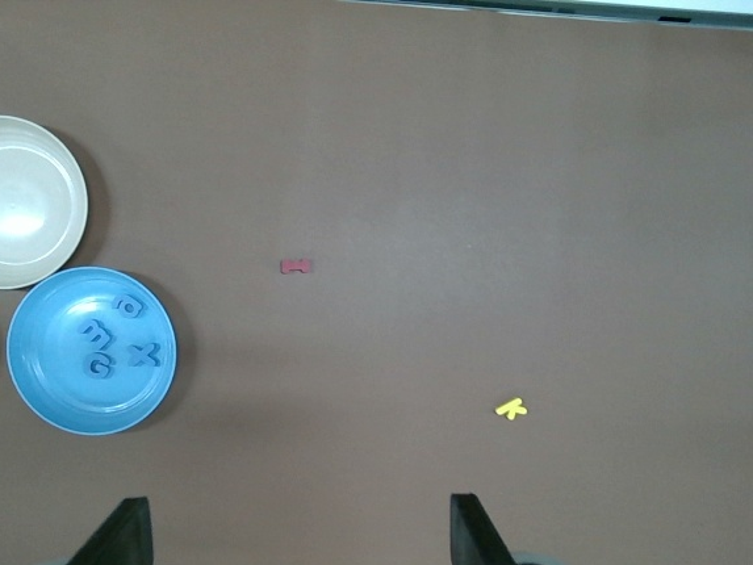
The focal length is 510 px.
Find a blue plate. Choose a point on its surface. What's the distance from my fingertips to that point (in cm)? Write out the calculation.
Where the fingertips would meet: at (301, 502), depth ≈ 16.4 cm
Blue plate: at (91, 354), depth ≈ 60.7 cm
Forward = object depth - fingertip depth = 60.7 - 16.4 = 44.3 cm
Right of the fingertips ≈ -28.1 cm
Down from the fingertips ≈ -1.6 cm
Distance = sqrt(forward^2 + right^2 + down^2) = sqrt(44.3^2 + (-28.1)^2 + (-1.6)^2) = 52.5 cm
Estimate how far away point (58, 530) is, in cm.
62.6
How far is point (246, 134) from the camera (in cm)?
60.2
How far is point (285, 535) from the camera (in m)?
0.628
